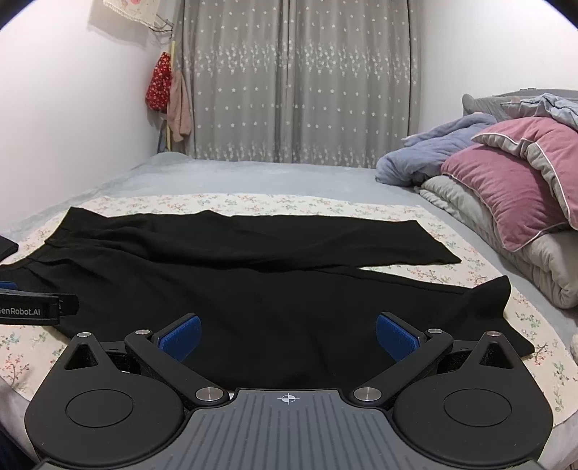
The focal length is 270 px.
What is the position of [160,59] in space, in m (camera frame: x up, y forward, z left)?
(1.697, 1.745, 1.187)

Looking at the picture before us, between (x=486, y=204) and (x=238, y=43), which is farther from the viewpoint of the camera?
(x=238, y=43)

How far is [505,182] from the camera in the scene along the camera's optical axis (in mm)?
461

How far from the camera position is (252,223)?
520mm

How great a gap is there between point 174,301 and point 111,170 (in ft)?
6.205

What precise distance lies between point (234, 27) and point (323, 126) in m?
1.280

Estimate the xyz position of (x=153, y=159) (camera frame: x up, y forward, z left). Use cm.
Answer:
(49.2, 129.0, 77.5)

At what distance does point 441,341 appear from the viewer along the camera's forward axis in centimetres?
7.6

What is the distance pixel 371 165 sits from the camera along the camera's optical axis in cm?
224.6

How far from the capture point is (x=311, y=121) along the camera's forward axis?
2115mm

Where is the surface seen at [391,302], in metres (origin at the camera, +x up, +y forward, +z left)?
(-0.072, 0.329, -0.129)

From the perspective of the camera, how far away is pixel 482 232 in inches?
22.42

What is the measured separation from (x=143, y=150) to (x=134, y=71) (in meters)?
0.742

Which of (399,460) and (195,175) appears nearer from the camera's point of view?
(399,460)

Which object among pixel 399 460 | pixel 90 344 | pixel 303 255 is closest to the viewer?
pixel 399 460

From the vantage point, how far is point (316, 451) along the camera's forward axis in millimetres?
39

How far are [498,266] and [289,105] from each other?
2.070 meters

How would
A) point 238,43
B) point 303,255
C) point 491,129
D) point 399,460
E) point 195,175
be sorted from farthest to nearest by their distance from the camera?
point 238,43, point 195,175, point 491,129, point 303,255, point 399,460

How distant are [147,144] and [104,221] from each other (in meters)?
1.992

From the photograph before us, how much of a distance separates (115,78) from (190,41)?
85.7 centimetres

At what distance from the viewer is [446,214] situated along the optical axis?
723 mm

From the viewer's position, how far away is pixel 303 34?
5.854 ft
